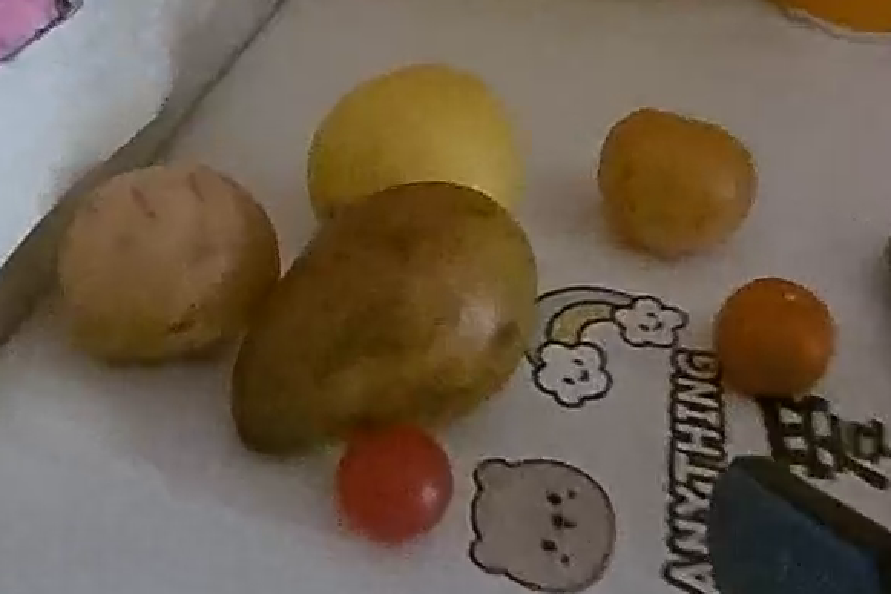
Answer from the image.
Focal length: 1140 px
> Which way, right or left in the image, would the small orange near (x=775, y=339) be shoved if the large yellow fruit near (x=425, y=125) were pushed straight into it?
right
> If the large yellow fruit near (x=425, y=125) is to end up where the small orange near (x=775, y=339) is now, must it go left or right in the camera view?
right
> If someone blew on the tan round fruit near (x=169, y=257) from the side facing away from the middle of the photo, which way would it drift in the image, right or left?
right
